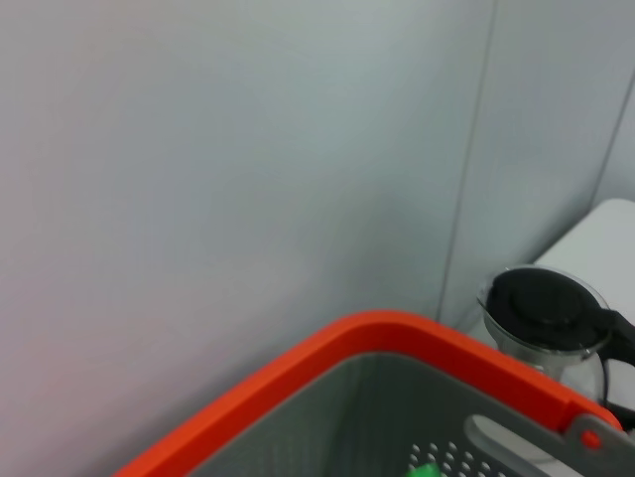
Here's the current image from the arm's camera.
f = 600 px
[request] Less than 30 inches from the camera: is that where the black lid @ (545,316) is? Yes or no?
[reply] yes
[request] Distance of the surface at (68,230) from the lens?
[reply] approx. 9 inches
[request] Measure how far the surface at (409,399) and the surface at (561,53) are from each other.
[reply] approx. 13 inches
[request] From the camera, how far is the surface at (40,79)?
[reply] approx. 7 inches
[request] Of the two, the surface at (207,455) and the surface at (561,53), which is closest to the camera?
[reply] the surface at (207,455)
